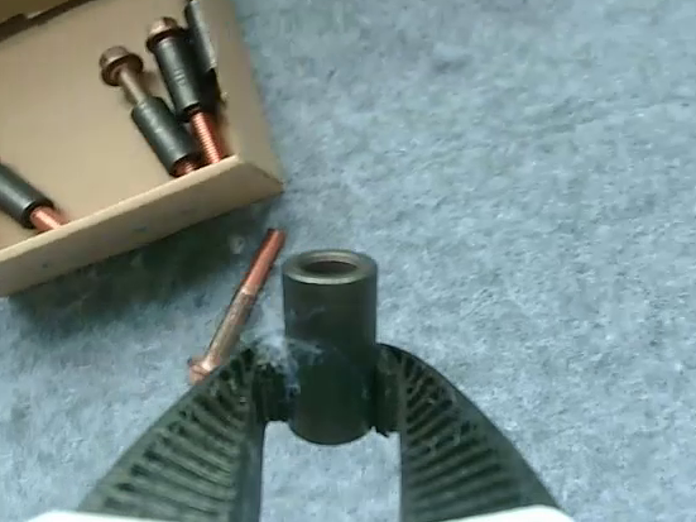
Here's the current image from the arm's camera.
Tell me the distance from the camera to the spot at pixel (441, 43). A rough figure will do. Reply in plain English. -> Estimated at 248 millimeters.
Say the depth of the spot at pixel (452, 49). A rough figure will do. Reply in plain English. -> I'd estimate 246 millimeters.
Say how far the spot at pixel (441, 43) is from the spot at pixel (595, 309). A rough figure will do. Reply in plain English. -> It comes to 131 millimeters.
